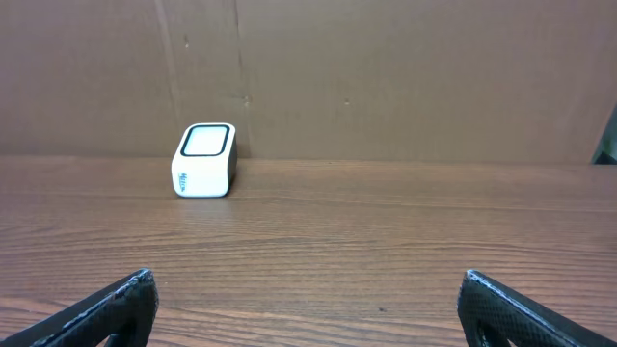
Need depth of the spot at pixel 513,64 from the camera. Roughly 530mm
Need depth of the spot at pixel 476,87 from the camera. Roughly 551mm
Need depth of the spot at pixel 598,137 from the camera. Roughly 567mm
